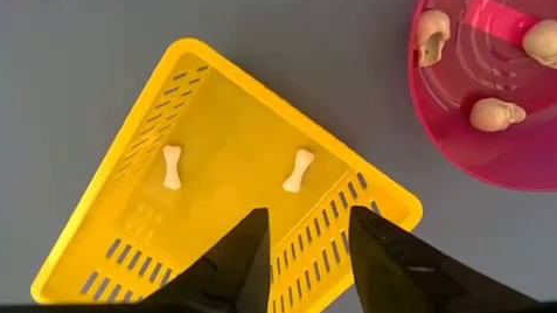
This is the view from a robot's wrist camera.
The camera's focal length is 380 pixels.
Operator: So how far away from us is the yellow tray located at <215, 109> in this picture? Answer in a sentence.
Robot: The yellow tray located at <215, 109> is at a depth of 19.1cm.
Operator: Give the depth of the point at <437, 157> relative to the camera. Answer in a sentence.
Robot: From the lens, the point at <437, 157> is about 19.6cm away.
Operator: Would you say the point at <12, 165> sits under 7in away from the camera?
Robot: No
